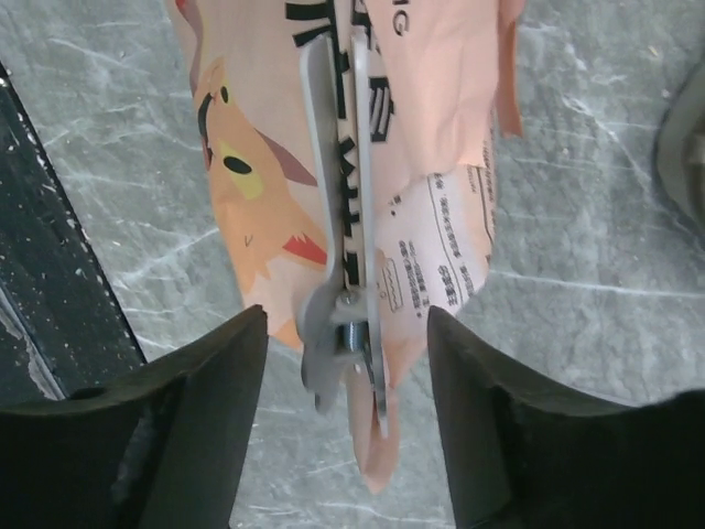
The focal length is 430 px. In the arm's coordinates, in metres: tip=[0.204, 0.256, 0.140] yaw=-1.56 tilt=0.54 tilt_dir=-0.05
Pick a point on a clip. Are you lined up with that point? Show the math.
Clip: pixel (338, 327)
Going straight down, the gripper lands at: (345, 315)
Gap right in the picture ≈ -0.002 m
Gap up in the picture ≈ -0.004 m
Picture right, in the arm's axes = (cos(yaw), sin(yaw)) = (cos(-1.56), sin(-1.56)) = (0.011, -1.000)
Picture up, in the arm's axes = (-sin(yaw), cos(yaw)) = (1.000, 0.011)
Move = gap right × picture right + gap up × picture up = -0.002 × (0.011, -1.000) + (-0.004) × (1.000, 0.011) = (-0.004, 0.002) m
Target = tip + move = (0.204, 0.256) + (-0.004, 0.002) = (0.200, 0.258) m
Length of the move = √((-0.004)² + 0.002²) = 0.004 m
Lined up (within 0.02 m)? 0.004 < 0.02, so yes
